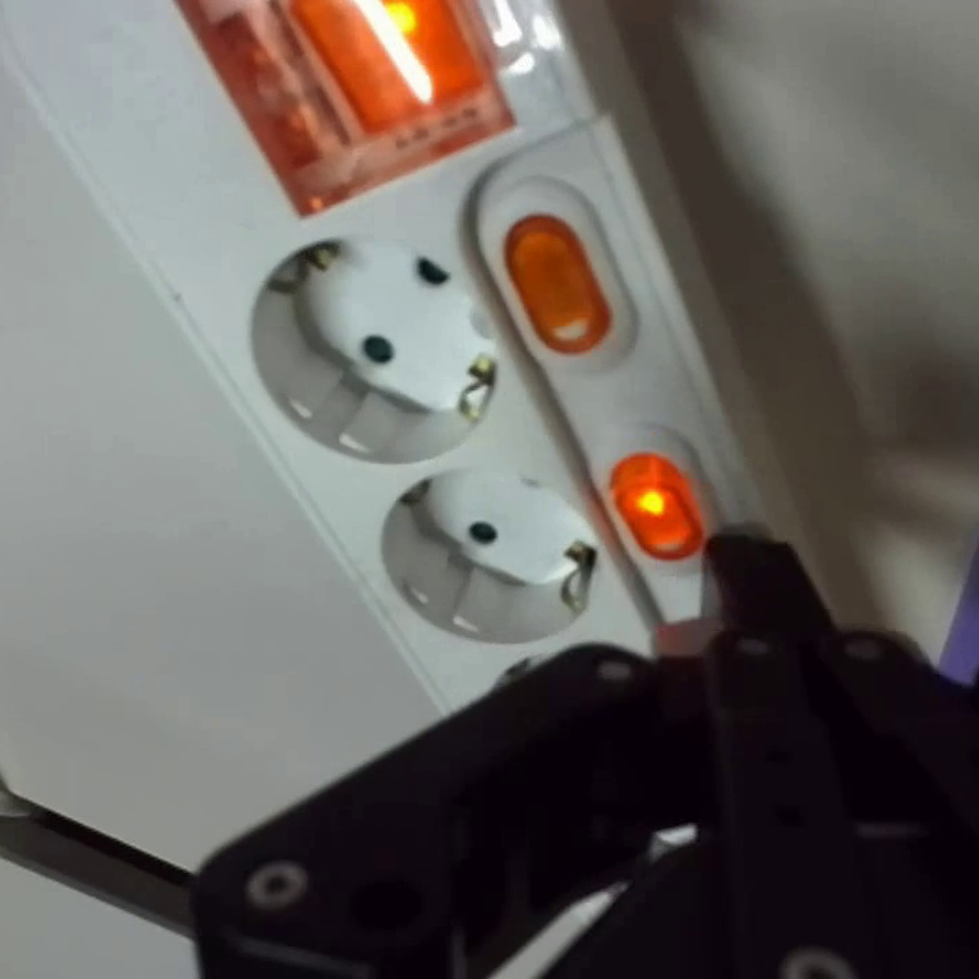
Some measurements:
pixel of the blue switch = no blue switch in this image
